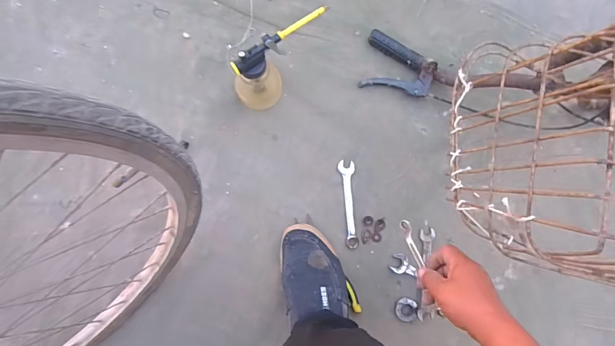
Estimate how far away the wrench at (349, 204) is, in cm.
64.0
